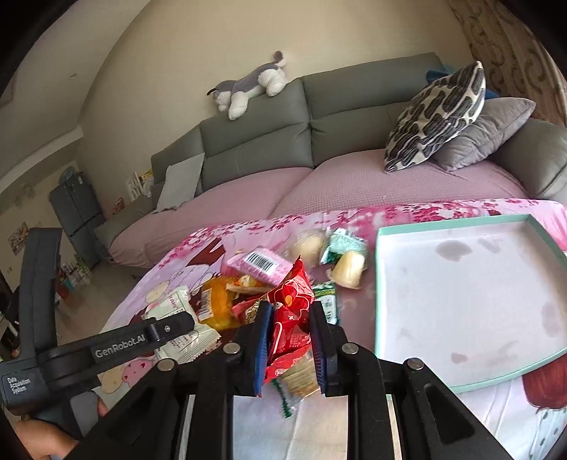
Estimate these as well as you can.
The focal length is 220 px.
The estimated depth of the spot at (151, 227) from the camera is 41.6 in.
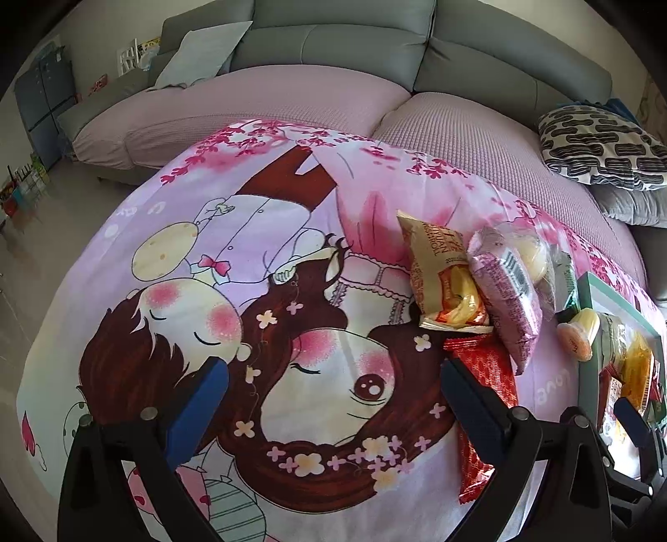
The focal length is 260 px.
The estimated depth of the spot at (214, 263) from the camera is 7.1 in.
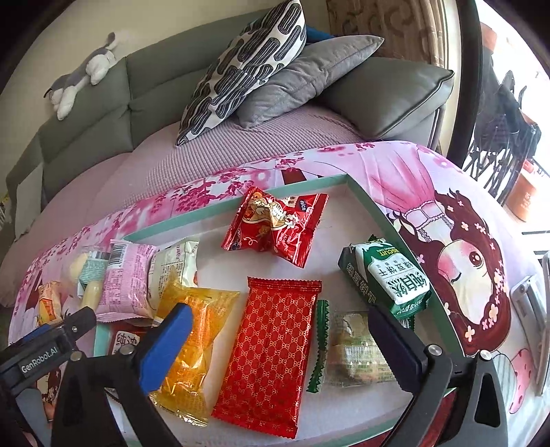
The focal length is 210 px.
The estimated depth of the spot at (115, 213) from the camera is 12.5 in.
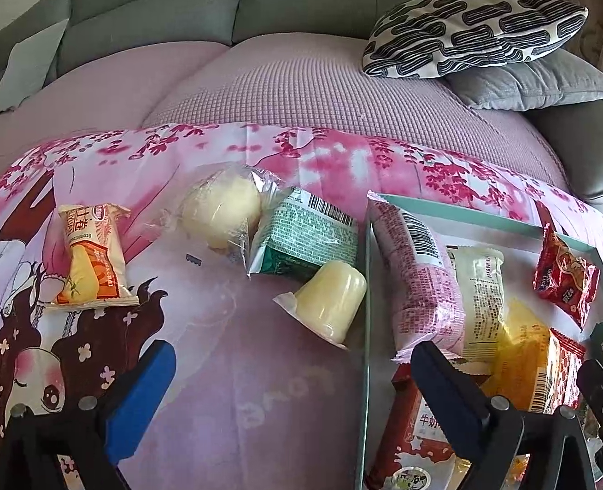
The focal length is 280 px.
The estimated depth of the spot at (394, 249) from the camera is 6.1 in.
